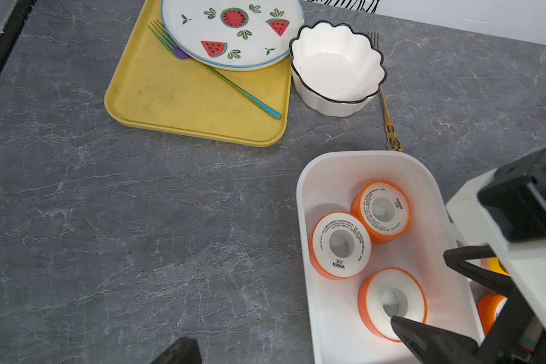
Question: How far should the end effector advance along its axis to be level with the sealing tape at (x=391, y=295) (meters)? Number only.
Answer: 0.156

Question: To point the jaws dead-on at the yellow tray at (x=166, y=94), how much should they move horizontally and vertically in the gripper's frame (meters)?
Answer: left by 0.193, up by 0.054

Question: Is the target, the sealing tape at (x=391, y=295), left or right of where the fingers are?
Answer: right

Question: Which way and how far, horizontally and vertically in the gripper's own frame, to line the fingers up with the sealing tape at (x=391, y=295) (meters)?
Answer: right by 0.093, down by 0.136

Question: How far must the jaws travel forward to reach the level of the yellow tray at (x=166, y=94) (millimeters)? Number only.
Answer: 301

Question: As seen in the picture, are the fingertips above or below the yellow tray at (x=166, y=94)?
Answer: below

